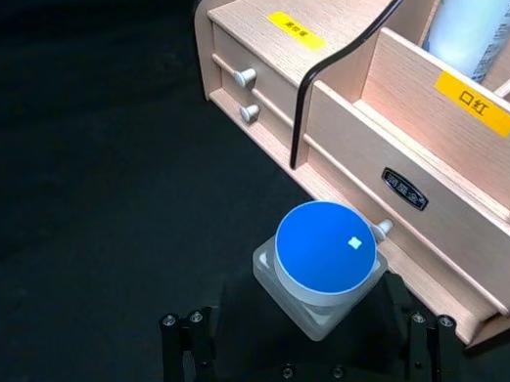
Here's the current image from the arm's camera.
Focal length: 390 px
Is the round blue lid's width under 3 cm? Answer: no
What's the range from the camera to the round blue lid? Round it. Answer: 20 cm
